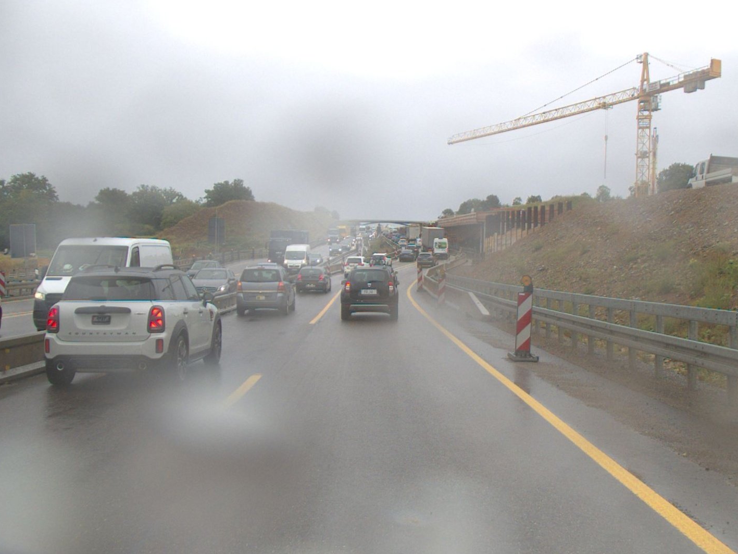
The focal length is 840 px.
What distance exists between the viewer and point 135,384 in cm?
1051

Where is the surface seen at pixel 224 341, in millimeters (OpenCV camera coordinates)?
(-1850, 791, 10822)

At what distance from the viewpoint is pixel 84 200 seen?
34.6 feet

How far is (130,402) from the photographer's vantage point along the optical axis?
34.1 feet

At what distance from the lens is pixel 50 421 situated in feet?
34.3

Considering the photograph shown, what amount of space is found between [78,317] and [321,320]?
56.6 feet

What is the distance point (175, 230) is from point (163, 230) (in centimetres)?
15

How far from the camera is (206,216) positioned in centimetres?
1078

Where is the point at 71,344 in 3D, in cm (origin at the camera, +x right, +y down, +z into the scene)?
(-371, 80, 1052)

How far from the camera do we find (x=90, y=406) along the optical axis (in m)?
10.6

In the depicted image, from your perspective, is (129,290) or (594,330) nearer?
(129,290)

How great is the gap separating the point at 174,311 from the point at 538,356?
23.4 feet

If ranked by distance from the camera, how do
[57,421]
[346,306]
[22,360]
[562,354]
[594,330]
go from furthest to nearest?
[346,306] > [562,354] > [594,330] > [22,360] > [57,421]

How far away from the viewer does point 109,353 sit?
34.3ft

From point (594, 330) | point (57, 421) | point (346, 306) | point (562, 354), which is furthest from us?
point (346, 306)

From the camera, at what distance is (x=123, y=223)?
10.6m

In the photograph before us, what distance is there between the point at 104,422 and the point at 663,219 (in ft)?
103

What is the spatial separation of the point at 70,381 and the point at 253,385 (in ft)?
7.83

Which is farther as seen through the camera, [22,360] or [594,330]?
[594,330]

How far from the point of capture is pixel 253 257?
90.2 feet

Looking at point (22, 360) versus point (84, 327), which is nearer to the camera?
point (84, 327)

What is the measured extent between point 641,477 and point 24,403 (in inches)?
292

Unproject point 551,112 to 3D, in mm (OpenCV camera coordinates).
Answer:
(3291, -2831, 15150)
